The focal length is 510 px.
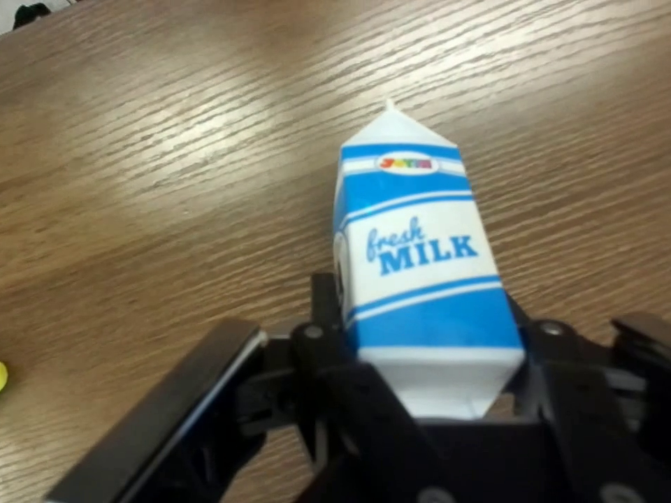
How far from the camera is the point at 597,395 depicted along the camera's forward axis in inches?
3.81

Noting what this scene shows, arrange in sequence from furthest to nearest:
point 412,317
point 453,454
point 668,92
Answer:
point 668,92 > point 412,317 > point 453,454

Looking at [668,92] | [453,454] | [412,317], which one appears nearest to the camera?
[453,454]

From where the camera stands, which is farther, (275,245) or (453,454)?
(275,245)

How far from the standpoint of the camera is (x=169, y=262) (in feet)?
0.74

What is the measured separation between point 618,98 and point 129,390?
0.24m

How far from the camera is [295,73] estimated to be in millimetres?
224

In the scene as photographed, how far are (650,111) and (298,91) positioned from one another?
14.8 centimetres

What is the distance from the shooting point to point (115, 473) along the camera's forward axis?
0.265 feet

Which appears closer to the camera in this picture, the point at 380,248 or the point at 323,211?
the point at 380,248

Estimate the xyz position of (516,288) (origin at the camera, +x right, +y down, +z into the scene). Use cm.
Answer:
(7.7, 1.6, 22.0)

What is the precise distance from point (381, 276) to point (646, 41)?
175 mm

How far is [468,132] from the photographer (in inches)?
8.74

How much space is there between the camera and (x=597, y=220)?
220 millimetres

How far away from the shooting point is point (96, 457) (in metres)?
0.08

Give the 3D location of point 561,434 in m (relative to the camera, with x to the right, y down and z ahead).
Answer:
(0.037, 0.030, 0.086)

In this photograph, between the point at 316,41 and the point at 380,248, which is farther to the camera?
the point at 316,41

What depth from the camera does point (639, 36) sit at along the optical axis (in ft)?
0.72

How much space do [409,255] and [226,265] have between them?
0.365 feet

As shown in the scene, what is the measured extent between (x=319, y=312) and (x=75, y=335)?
144 millimetres

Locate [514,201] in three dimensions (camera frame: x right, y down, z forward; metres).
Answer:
(0.076, -0.021, 0.221)

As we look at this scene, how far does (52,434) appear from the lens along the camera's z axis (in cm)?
22.5

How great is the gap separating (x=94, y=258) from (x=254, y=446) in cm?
14.6
